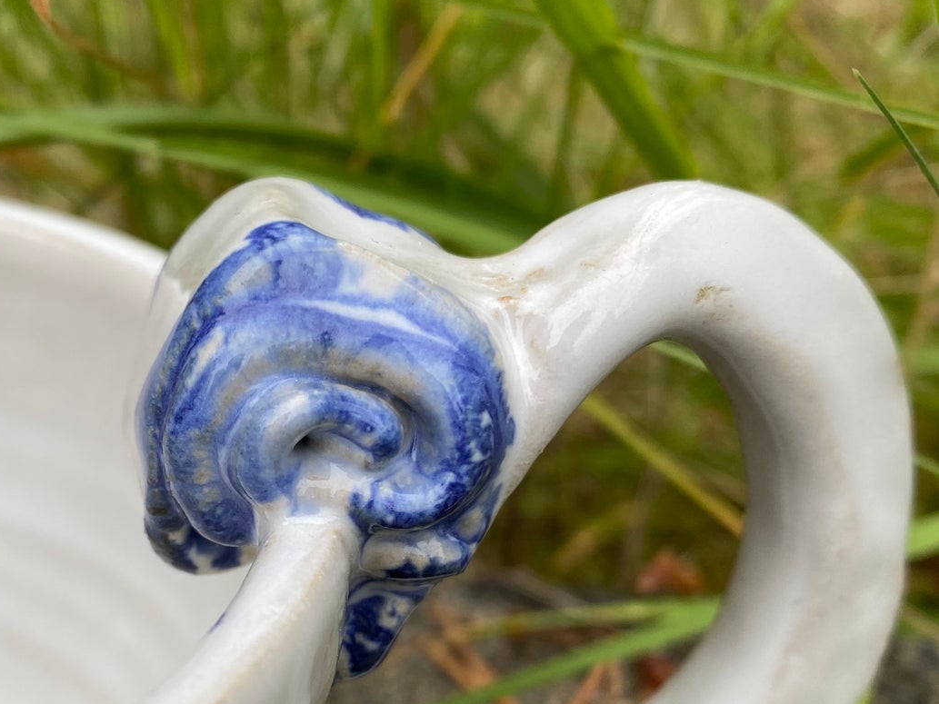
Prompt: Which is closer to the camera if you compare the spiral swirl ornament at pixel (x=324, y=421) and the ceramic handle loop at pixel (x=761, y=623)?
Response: spiral swirl ornament

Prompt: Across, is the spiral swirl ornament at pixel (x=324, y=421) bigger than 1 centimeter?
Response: yes

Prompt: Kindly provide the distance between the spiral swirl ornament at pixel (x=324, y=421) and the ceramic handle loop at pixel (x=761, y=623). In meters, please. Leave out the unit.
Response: 0.051

